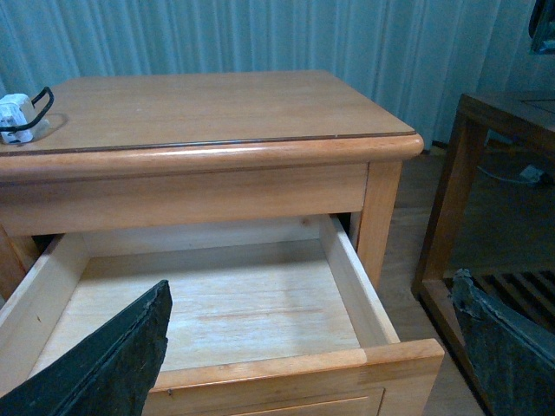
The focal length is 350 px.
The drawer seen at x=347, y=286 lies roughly 30 cm from the fingertips.
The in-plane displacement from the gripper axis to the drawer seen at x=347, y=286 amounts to 7 cm to the right and 20 cm down.
